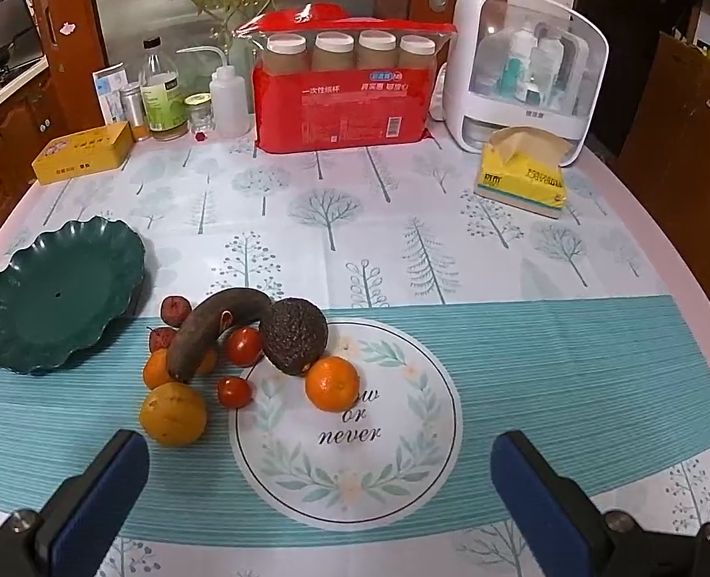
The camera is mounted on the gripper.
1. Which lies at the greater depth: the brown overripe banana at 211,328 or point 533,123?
Point 533,123.
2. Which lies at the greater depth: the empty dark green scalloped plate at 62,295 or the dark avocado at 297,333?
The empty dark green scalloped plate.
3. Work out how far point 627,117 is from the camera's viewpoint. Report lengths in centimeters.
174.1 centimeters.
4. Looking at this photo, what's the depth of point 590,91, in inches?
21.6 inches.
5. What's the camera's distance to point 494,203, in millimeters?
565 millimeters.
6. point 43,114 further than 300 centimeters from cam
No.
